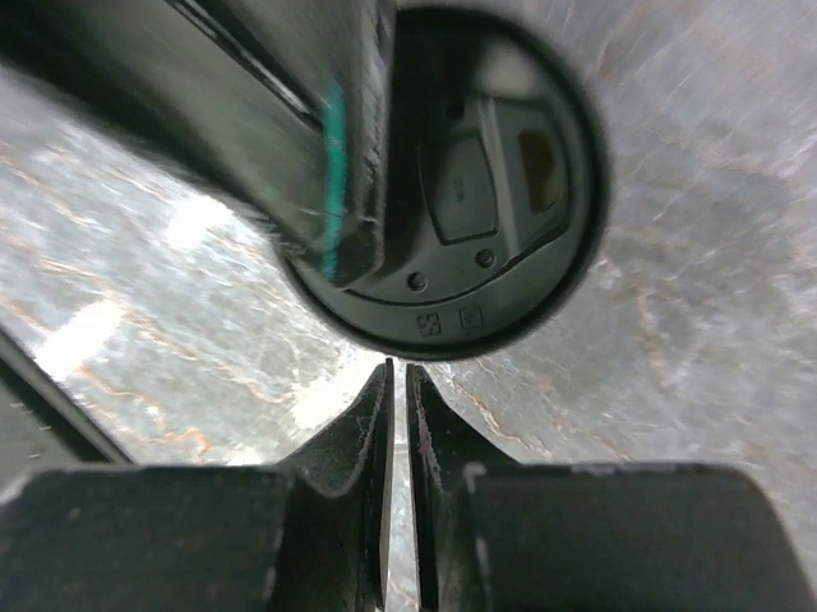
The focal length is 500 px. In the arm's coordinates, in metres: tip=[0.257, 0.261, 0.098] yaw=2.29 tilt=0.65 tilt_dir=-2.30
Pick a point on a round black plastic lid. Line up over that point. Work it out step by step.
Round black plastic lid: pixel (498, 198)
Spot straight below the gripper: (399, 376)
Error right in the image ~ 0.025 m
Error up in the image ~ 0.053 m
Image right, in the arm's axes = (cos(yaw), sin(yaw)) = (cos(2.29), sin(2.29)) = (-0.659, 0.752)
Image up, in the arm's axes = (-sin(yaw), cos(yaw)) = (-0.752, -0.659)
Move = error right * image right + error up * image up = 0.025 * (-0.659, 0.752) + 0.053 * (-0.752, -0.659) = (-0.056, -0.016) m
Target = tip + move = (0.257, 0.261) + (-0.056, -0.016) = (0.201, 0.245) m
Length of the move = sqrt((-0.056)**2 + (-0.016)**2) = 0.058 m
Lined up before the move (within 0.02 m)? 0.058 >= 0.02, so no
